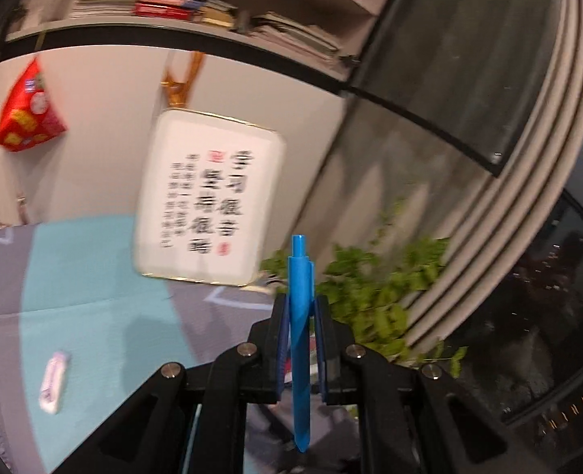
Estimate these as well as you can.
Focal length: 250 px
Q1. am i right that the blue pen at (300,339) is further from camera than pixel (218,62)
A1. no

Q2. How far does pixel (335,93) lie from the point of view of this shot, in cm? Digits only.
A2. 67.6

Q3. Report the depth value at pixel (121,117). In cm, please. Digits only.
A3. 41.7

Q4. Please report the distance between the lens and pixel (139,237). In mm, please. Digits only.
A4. 308

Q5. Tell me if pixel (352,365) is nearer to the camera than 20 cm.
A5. yes

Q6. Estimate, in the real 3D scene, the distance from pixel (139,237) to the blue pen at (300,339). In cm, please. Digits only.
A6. 29.8

